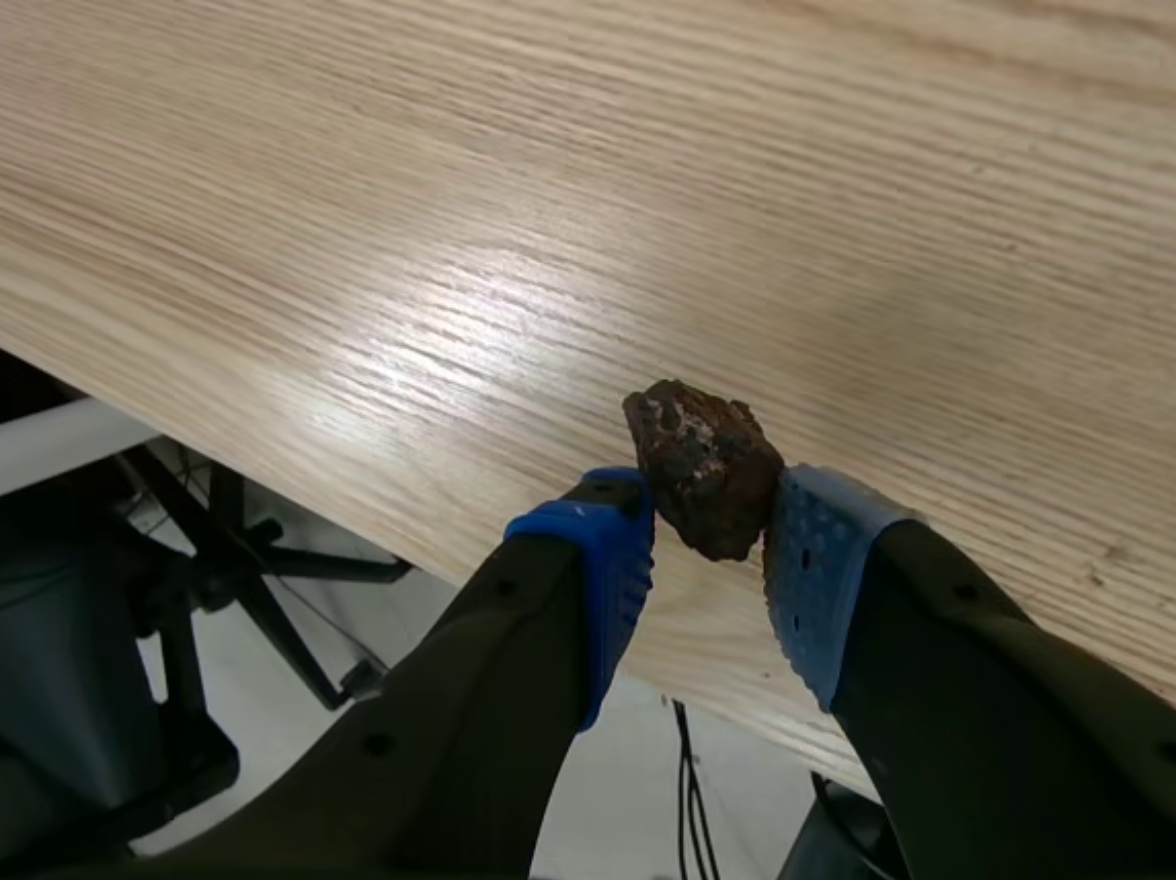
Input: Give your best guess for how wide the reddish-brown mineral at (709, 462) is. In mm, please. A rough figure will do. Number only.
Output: 21
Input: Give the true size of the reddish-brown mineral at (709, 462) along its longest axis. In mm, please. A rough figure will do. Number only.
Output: 30
